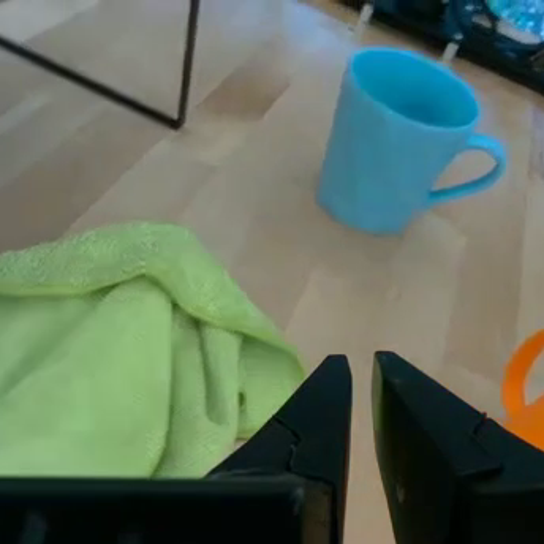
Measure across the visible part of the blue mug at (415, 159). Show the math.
Physical span ≈ 11.5 cm
Edges: (399, 231), (438, 62)
Span in pixels = √((438 - 399)² + (231 - 62)²) = 173 px
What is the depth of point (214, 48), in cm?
46.4
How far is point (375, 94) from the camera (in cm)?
34.5
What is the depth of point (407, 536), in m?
0.068
